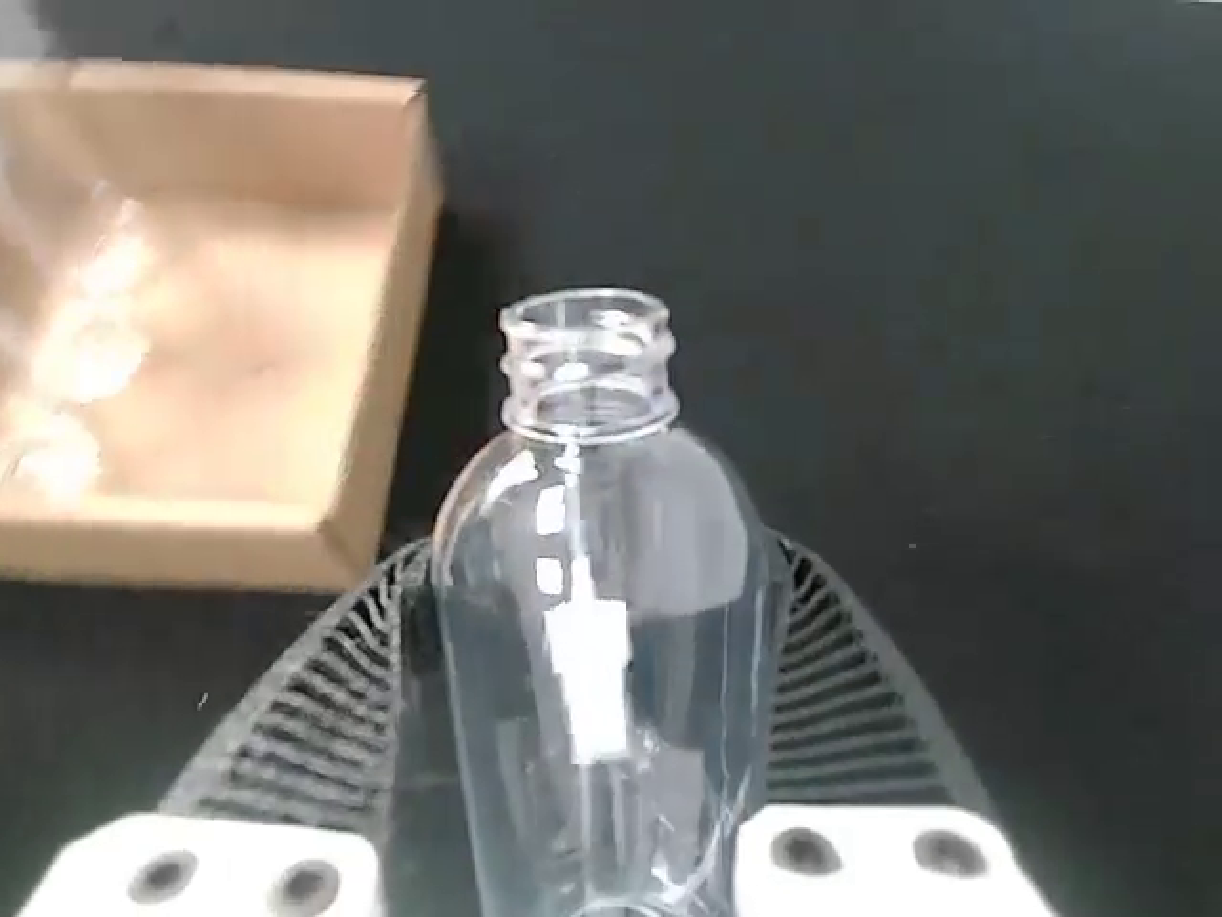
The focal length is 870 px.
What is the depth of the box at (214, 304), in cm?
28.6
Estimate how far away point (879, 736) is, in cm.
10.3
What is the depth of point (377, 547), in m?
0.26
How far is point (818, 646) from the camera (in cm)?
11.8
